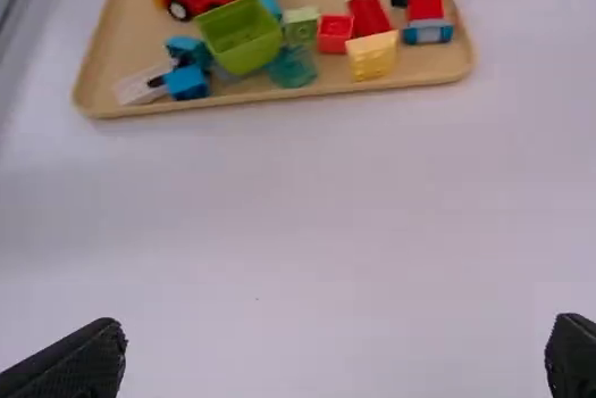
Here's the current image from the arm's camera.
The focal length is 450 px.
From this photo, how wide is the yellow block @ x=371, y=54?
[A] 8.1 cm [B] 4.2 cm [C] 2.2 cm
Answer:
[B] 4.2 cm
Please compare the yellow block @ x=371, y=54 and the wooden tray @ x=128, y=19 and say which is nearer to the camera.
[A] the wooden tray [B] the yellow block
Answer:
[B] the yellow block
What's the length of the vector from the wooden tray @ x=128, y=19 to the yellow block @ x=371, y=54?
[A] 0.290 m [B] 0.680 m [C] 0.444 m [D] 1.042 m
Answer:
[A] 0.290 m
